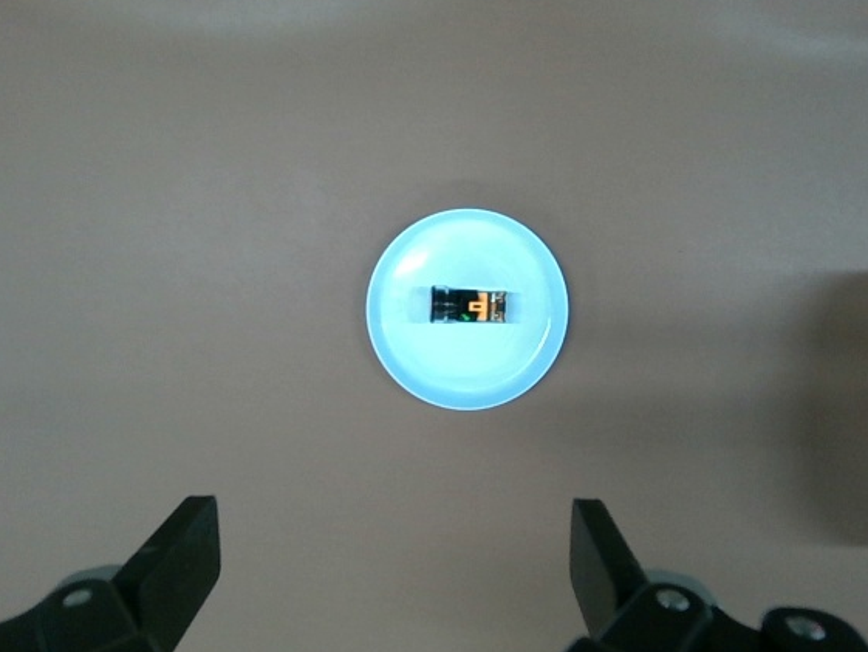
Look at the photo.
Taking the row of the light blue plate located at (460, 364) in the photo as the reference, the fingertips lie below it.
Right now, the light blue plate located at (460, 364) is 407 millimeters from the gripper tips.
